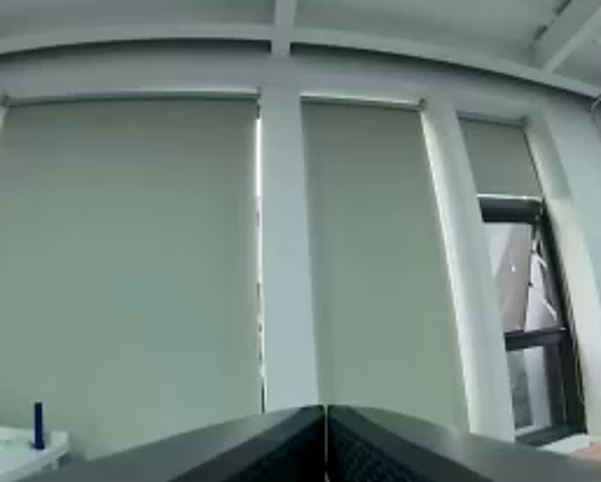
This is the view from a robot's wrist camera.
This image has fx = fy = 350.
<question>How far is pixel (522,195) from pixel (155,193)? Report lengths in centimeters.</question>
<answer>Roughly 219.3 cm</answer>
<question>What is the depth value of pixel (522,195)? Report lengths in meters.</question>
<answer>Roughly 2.038 m</answer>
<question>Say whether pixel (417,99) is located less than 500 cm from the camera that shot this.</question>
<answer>Yes</answer>
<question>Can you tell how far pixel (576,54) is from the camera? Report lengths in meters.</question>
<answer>Roughly 1.899 m</answer>
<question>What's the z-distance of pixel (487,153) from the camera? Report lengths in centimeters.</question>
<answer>Roughly 209.0 cm</answer>
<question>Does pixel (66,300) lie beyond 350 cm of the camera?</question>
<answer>No</answer>
